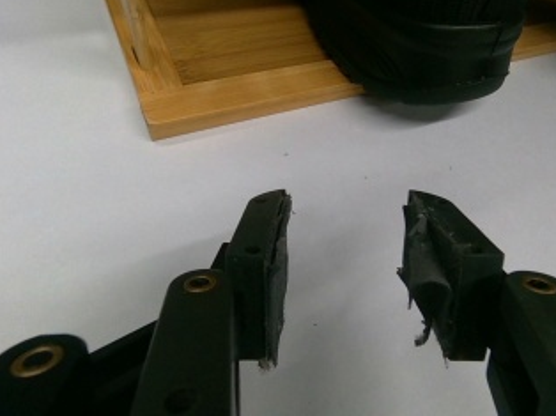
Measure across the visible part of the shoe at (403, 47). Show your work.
True size ≈ 9.2 cm
Opposite edges: (324, 47), (512, 47)
Size in the image = 512 − 324 = 188 px
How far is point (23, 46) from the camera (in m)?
0.19
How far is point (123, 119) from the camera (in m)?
0.17
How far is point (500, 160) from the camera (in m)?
0.20
